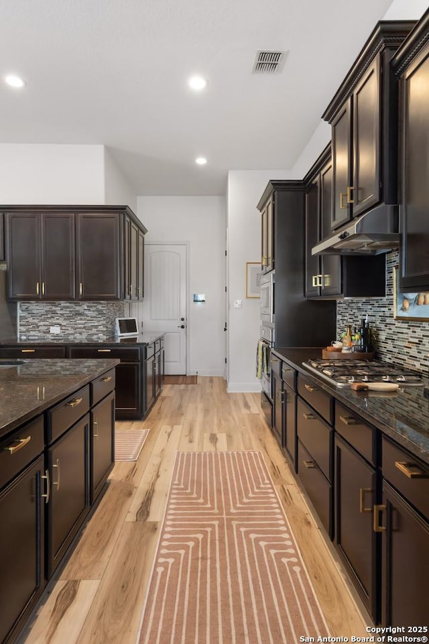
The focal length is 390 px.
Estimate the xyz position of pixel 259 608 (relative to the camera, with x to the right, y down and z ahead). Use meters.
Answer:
(0.19, 1.20, 1.62)

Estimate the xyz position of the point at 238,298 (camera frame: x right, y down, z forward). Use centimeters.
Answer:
(36, -34, 577)

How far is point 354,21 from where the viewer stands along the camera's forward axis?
272 centimetres

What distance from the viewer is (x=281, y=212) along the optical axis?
3846mm

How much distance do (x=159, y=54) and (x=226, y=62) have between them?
1.75 feet

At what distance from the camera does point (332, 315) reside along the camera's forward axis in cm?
383

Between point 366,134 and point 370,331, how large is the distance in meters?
1.48

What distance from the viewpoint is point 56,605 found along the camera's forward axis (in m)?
1.64

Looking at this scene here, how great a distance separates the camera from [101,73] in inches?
130

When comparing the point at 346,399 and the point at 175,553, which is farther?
the point at 175,553

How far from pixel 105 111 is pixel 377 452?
4.04 meters

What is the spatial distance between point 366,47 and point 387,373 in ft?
5.46

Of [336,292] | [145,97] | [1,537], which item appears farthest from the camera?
[145,97]

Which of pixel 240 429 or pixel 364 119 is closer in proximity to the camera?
pixel 364 119

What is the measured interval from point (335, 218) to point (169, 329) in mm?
4777

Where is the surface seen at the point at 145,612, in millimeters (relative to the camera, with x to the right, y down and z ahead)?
(-284, 1198, 1604)

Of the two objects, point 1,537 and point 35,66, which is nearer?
point 1,537

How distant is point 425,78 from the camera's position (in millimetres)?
1523

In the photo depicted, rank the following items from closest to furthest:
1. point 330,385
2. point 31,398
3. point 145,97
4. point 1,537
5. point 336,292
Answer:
point 1,537 < point 31,398 < point 330,385 < point 336,292 < point 145,97

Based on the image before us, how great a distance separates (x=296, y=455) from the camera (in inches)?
109

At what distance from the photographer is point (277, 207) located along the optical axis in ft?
12.6

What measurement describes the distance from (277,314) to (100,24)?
107 inches

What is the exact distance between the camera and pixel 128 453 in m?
3.37
